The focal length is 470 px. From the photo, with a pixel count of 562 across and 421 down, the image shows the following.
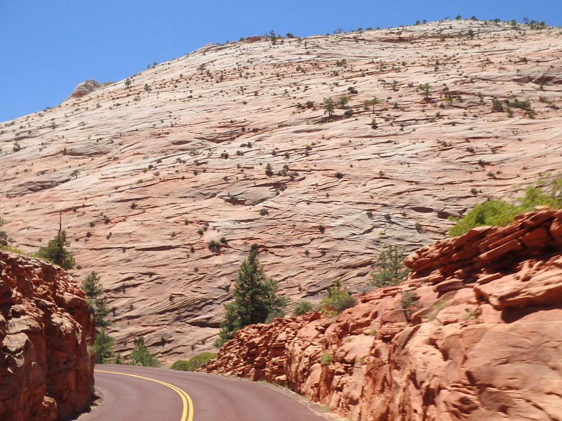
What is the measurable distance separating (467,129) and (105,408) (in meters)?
42.1

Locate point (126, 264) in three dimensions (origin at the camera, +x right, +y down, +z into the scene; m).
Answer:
(-11.88, 4.12, 36.16)

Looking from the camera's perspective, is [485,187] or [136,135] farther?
[136,135]

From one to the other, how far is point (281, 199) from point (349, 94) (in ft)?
84.2

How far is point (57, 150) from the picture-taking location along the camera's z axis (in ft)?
194

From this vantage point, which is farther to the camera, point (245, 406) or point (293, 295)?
point (293, 295)

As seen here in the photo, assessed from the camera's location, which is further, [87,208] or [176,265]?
[87,208]

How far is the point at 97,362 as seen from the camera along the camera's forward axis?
2930 centimetres

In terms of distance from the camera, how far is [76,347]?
41.3 ft

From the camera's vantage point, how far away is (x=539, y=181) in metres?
8.78

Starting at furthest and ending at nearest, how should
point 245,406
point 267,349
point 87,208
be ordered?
point 87,208, point 267,349, point 245,406

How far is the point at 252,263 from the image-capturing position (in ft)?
89.8

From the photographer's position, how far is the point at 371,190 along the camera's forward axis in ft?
130

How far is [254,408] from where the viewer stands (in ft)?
40.6

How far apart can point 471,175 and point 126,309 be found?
2900 cm

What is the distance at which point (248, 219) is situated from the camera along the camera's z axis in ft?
127

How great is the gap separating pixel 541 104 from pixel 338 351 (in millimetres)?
48962

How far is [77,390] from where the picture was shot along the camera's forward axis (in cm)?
1265

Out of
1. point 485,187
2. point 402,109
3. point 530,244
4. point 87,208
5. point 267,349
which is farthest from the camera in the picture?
point 402,109

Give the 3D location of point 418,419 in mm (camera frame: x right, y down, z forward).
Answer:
(2026, 3087, 6949)

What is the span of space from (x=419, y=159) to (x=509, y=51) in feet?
128

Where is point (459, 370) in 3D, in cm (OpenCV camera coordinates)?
(242, 218, 640)

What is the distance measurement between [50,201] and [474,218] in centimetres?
4539
